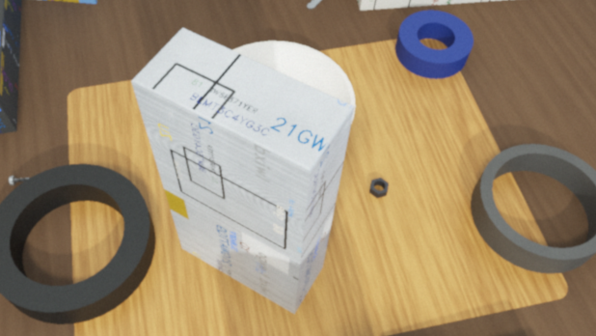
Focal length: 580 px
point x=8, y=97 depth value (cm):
44.8
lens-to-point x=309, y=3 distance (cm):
54.4
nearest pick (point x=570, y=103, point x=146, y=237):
point x=146, y=237
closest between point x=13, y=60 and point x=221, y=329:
point x=221, y=329
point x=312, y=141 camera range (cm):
24.2
